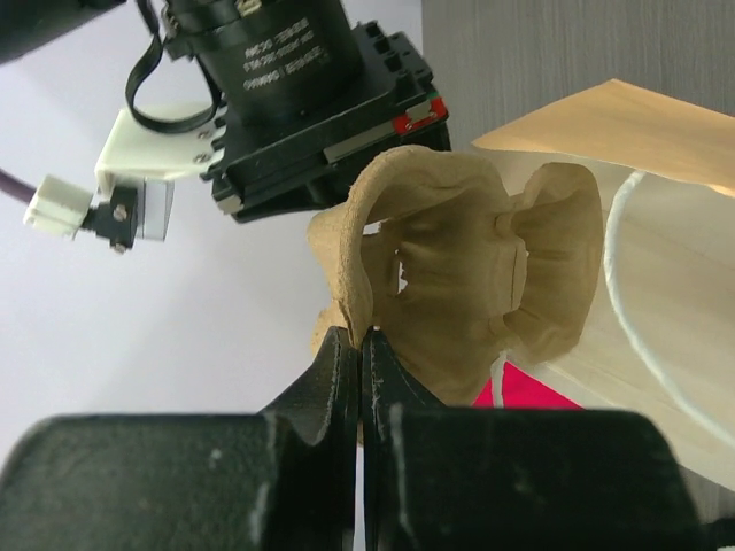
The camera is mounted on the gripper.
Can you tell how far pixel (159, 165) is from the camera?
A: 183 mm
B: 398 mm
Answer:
A
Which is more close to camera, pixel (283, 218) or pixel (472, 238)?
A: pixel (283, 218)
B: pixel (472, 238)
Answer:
B
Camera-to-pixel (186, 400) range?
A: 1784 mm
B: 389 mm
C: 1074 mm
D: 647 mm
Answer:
D
